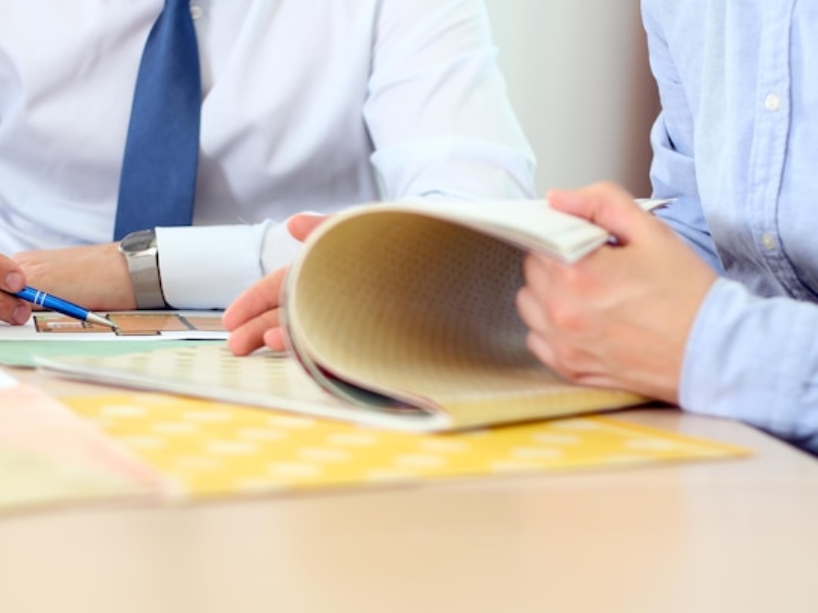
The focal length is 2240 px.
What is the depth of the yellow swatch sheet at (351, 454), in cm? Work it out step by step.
Opposite edges: (81, 415), (746, 449)
Real span ≈ 33.9 cm
Span in pixels = sqrt((746 - 81)^2 + (449 - 415)^2) = 666 px
Depth = focal length * real span / span in pixels = 2240 * 33.9 / 666 = 114.0 cm
